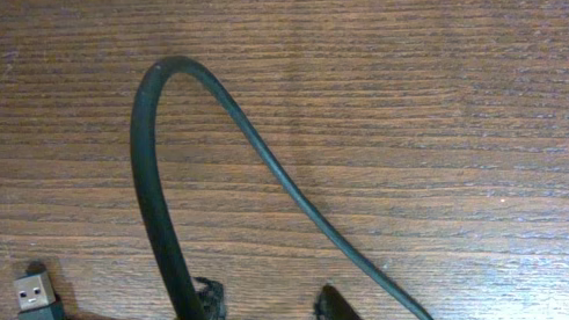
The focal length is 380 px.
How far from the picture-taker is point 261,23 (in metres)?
0.137

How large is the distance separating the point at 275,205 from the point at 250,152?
22mm

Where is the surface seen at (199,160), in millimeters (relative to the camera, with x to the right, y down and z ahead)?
(-32, 0, 141)

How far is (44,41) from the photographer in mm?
141

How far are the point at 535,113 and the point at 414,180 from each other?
0.049 m

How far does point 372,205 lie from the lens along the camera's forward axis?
14.0cm

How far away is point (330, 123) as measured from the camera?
0.455ft

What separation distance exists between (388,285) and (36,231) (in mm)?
139

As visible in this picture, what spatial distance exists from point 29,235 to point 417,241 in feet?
0.496

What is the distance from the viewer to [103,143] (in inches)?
5.60

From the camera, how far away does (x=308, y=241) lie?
0.142m

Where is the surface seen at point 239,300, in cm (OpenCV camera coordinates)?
(-1.8, 5.5, 14.4)

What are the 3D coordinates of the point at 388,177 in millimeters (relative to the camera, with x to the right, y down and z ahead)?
(38, 7, 139)

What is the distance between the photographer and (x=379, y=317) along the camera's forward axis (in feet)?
0.468

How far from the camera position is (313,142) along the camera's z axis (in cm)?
13.9

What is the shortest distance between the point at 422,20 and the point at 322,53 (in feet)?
0.121

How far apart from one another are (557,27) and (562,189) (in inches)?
2.27

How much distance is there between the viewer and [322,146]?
139mm
